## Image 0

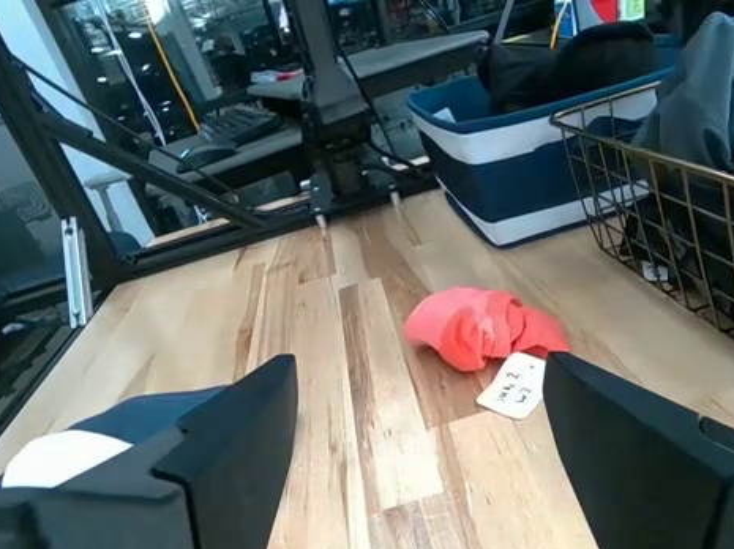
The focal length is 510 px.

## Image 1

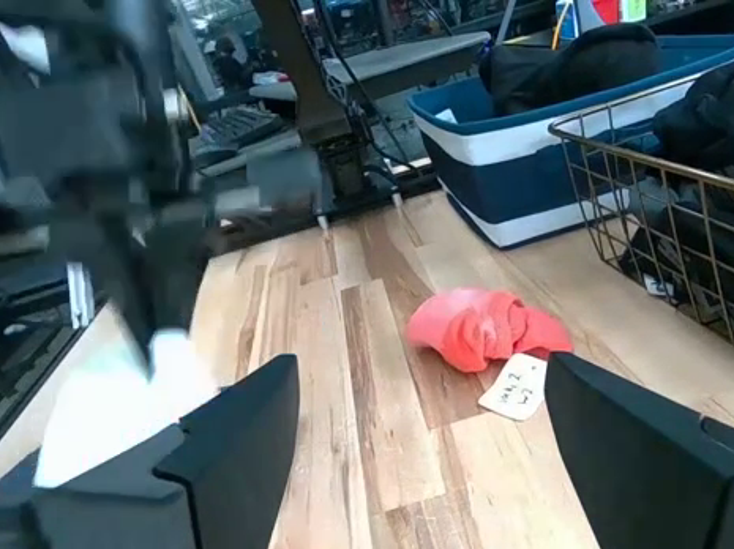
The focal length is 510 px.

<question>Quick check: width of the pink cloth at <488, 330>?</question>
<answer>I'd put it at 51 millimeters.</answer>
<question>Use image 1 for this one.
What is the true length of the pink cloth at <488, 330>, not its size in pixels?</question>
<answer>Approximately 96 millimeters.</answer>
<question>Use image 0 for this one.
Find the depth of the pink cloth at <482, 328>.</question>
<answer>Around 339 millimeters.</answer>
